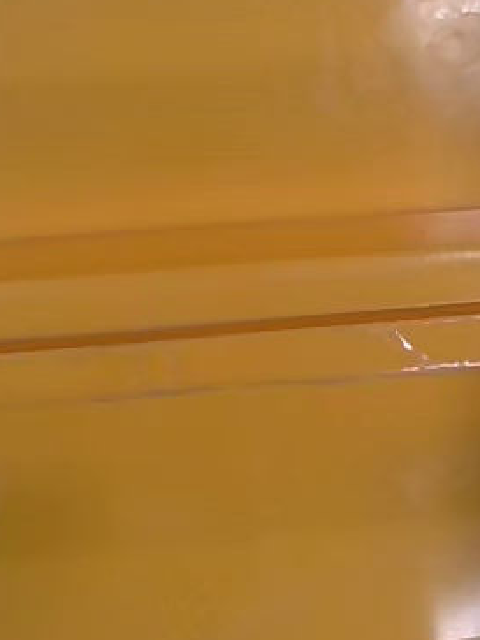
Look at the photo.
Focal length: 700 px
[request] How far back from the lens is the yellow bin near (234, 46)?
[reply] 22.8 cm.
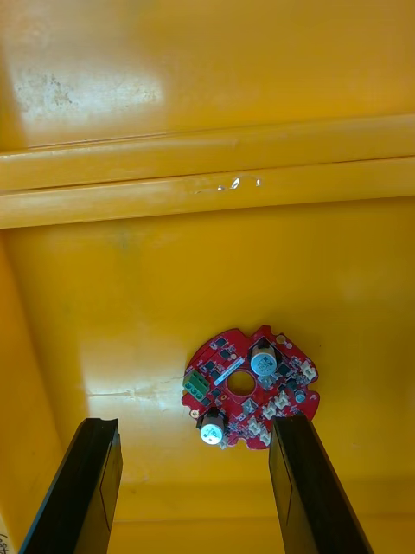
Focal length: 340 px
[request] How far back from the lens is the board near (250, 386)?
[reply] 23.7 cm.
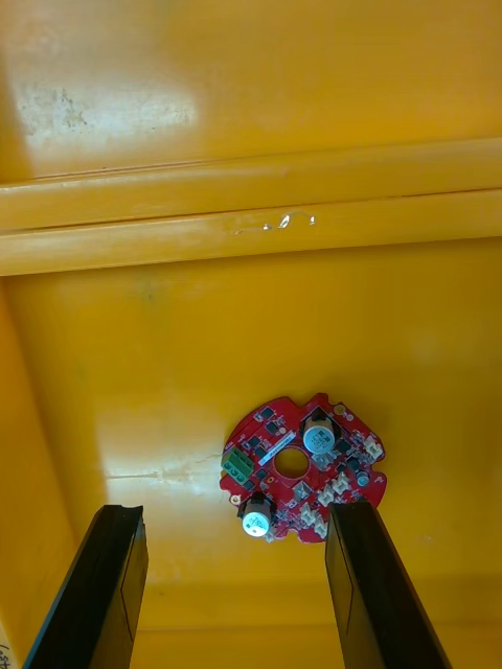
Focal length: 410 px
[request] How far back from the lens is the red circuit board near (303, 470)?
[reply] 23.8 cm.
